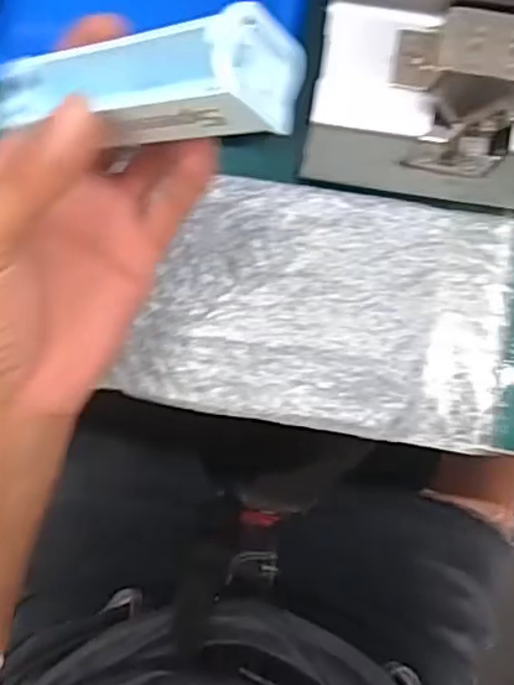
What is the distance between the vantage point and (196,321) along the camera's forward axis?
1.212ft

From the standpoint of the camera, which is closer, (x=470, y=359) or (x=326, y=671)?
(x=470, y=359)

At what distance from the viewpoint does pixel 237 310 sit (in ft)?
1.22

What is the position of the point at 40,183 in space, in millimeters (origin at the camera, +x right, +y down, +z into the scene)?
(-71, -52, 230)

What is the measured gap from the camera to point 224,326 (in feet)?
1.21

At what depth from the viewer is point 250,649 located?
18.37 inches

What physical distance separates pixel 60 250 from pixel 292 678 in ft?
1.06

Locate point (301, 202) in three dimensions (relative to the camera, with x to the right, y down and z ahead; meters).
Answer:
(0.022, -0.073, 0.378)

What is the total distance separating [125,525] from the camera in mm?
559

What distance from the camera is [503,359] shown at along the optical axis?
375 millimetres

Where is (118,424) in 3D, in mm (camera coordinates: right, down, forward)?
(-113, 65, 575)

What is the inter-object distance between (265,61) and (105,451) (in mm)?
413

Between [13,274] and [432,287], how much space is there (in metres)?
0.22

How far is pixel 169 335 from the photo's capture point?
368 mm

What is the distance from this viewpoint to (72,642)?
1.722 feet

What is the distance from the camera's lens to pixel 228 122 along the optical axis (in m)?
0.22

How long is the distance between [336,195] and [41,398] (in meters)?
0.19

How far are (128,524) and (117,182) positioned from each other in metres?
0.35

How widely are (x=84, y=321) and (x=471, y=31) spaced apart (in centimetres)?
18.7
